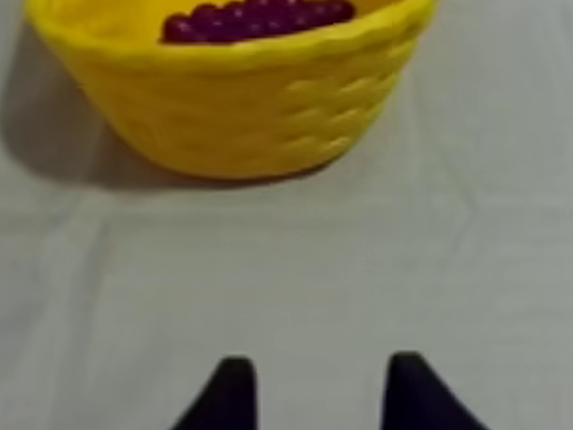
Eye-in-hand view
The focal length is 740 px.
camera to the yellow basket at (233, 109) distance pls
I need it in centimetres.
The range from the camera to the yellow basket at (233, 109) is 31.8 cm.
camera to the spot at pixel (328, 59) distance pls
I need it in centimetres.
The range from the camera to the spot at pixel (328, 59) is 30.1 cm.
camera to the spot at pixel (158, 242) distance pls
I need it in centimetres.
The range from the camera to the spot at pixel (158, 242) is 37.6 cm.
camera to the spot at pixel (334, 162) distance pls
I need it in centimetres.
The range from the camera to the spot at pixel (334, 162) is 39.8 cm.
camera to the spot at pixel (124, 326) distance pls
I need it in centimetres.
The range from the camera to the spot at pixel (124, 326) is 35.1 cm.
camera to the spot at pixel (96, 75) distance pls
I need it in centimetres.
The range from the camera to the spot at pixel (96, 75) is 31.0 cm.
